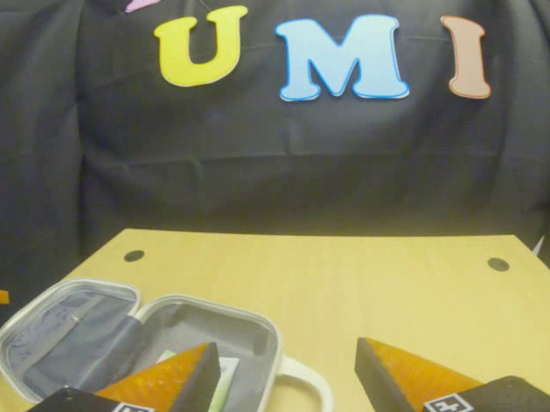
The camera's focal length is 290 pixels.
Operator: Which is nearer in depth, the surface at x=266, y=273 or the table at x=404, y=310? Use a full sentence.
Robot: Between the surface at x=266, y=273 and the table at x=404, y=310, the one more in the foreground is the table at x=404, y=310.
Operator: Estimate the distance between the camera and the open suitcase at x=142, y=353. Use a full sentence.
Robot: The open suitcase at x=142, y=353 lies at roughly 12.1 in from the camera.
Operator: Quick check: how far is the open suitcase at x=142, y=353 from the surface at x=397, y=225? Use a full sentence.
Robot: Between the open suitcase at x=142, y=353 and the surface at x=397, y=225, the distance is 29.5 in.
Operator: How far does the surface at x=397, y=225 lie from the point of view of this shot? Use a full sentence.
Robot: The surface at x=397, y=225 appears at a camera distance of 31.4 in.
Operator: From this vantage point, how far off is the surface at x=167, y=47? Use a full sentence.
Robot: The camera is separated from the surface at x=167, y=47 by 29.6 in.
Operator: distance from camera to the surface at x=456, y=227? Use a full sentence.
Robot: Looking through the camera, the surface at x=456, y=227 is about 29.4 in away.
